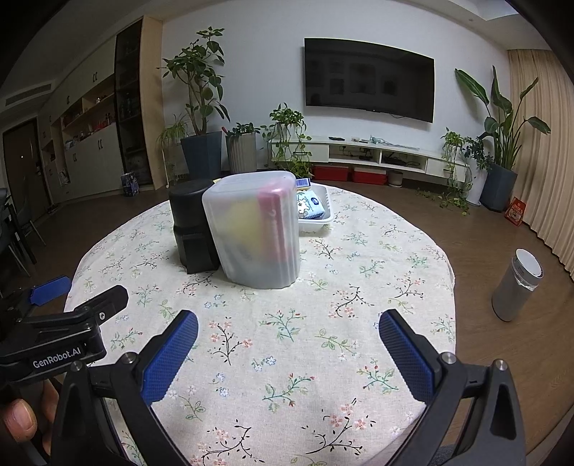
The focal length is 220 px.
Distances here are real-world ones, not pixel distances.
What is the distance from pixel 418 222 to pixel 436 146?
3.915 ft

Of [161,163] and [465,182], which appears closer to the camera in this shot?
[465,182]

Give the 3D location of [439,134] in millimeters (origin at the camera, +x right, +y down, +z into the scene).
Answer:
(1608, -1213, 1688)

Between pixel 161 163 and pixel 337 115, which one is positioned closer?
pixel 337 115

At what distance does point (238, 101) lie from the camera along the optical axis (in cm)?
180.4

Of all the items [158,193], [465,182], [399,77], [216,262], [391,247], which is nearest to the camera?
[216,262]

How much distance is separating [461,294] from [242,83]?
2.444 metres

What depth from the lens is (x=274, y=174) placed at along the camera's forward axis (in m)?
0.258

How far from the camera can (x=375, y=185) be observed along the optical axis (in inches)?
77.25

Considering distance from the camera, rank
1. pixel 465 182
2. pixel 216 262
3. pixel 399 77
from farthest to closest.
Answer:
pixel 465 182 → pixel 399 77 → pixel 216 262

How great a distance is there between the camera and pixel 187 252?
281mm

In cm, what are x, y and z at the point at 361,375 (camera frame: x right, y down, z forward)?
(6.8, 11.6, 17.0)

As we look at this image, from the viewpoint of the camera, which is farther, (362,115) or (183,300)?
(362,115)

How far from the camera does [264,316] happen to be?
23.5 cm

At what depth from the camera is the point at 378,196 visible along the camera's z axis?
1722mm

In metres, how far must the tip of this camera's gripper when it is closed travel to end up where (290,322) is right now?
0.107

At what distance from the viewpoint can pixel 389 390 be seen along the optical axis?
15.3 cm

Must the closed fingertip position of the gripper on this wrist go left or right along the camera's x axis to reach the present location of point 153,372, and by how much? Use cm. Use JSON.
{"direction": "left", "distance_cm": 4.9}

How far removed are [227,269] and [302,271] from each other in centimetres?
10.0

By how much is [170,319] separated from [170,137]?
235.8 cm

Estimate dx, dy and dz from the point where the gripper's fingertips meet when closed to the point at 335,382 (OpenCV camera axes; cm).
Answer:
(4.2, 8.3, 3.8)

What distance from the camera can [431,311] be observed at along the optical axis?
22.2 cm

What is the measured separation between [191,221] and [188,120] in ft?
7.395

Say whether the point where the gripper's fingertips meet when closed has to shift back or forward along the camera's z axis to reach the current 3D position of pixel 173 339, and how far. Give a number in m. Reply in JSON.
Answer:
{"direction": "back", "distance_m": 0.053}

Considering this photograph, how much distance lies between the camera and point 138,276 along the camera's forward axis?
28.7cm

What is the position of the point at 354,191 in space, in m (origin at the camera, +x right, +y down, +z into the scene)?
(0.575, -0.495, 1.800)

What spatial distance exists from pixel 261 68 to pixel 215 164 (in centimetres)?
110.9
